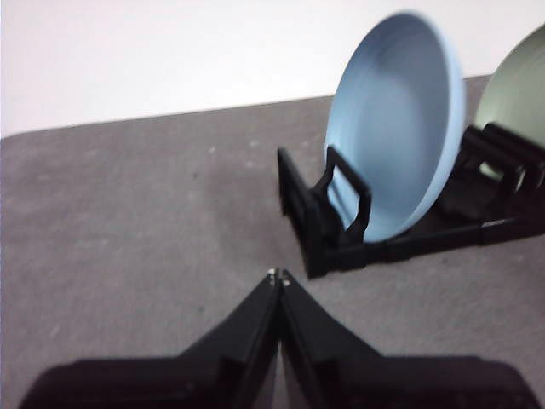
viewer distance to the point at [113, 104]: 71 centimeters
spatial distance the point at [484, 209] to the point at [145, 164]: 43 centimeters
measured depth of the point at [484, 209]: 37 centimeters
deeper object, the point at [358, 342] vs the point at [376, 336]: the point at [376, 336]
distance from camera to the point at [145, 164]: 55 centimeters
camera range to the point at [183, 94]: 73 centimeters
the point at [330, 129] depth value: 43 centimeters
